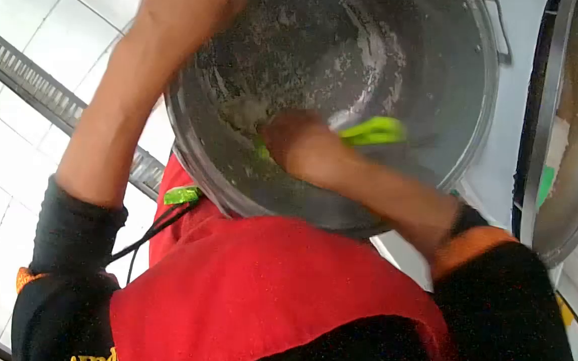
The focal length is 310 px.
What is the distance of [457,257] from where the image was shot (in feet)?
0.793

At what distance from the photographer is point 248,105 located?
49.3 centimetres

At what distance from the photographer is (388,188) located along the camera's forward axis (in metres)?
0.260

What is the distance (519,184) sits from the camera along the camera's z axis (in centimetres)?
29.9

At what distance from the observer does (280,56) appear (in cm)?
48.6

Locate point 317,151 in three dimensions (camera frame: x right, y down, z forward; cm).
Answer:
(2.8, -2.8, 29.2)

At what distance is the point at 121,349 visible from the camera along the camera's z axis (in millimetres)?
135

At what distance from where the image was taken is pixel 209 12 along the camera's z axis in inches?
6.72

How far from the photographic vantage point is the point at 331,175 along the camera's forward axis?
0.282 m

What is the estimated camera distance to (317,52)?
1.630ft
